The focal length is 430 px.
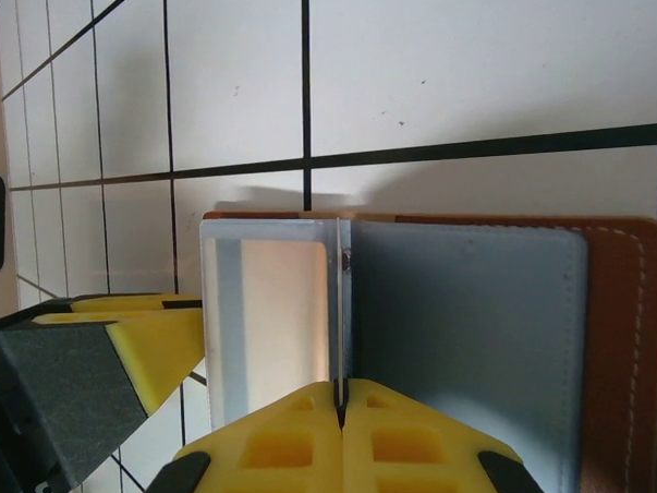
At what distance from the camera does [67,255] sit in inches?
14.05

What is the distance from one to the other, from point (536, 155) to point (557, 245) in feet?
0.071

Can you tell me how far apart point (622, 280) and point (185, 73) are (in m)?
0.189

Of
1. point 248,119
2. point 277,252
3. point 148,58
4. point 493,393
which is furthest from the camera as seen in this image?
point 148,58

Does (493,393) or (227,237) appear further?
(227,237)

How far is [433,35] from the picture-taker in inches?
4.31

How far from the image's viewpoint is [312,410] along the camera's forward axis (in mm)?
77

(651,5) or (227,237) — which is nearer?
(651,5)

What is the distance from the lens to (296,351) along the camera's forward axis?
135 millimetres

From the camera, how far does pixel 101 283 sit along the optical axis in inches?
11.83

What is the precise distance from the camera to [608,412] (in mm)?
85

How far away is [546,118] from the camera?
0.303ft

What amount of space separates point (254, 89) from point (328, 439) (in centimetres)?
13.4

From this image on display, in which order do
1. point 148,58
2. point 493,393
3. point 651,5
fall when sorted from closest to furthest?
point 651,5
point 493,393
point 148,58

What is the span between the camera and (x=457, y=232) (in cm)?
10.2

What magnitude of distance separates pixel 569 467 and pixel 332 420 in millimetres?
56

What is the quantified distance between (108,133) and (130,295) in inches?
4.69

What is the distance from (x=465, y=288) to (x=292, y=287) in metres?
0.055

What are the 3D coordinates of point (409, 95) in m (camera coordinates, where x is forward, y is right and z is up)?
(0.116, 0.022, 0.041)

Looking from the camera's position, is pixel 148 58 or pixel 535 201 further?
pixel 148 58

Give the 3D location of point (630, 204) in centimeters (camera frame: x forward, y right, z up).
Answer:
(8.3, 5.9, 0.8)

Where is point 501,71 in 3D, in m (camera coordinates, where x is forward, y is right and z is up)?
(0.098, 0.040, 0.040)

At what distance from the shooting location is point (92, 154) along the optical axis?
0.968 feet
